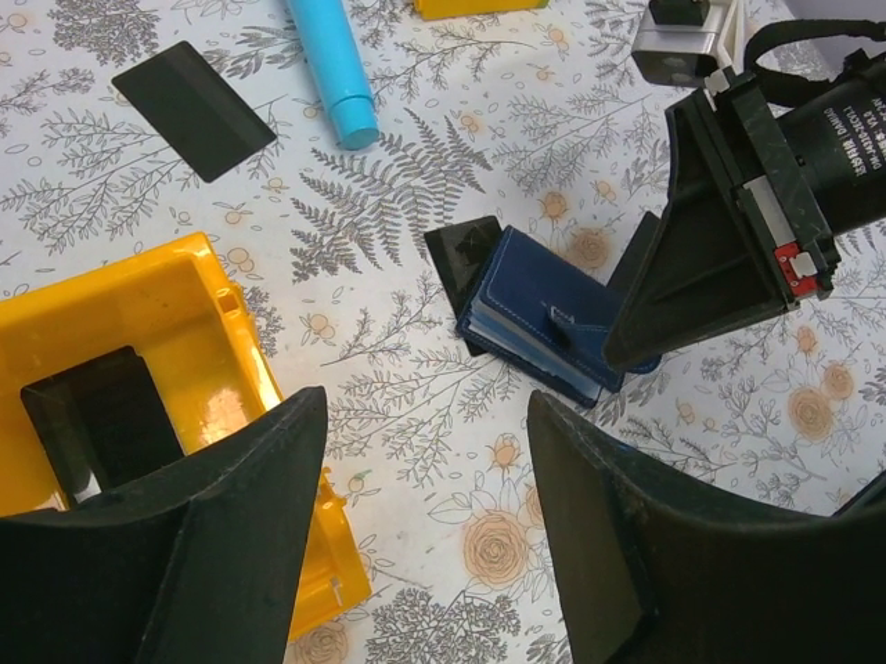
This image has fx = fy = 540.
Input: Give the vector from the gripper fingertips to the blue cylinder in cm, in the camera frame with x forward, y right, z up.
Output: (17.5, -5.8, 17.9)
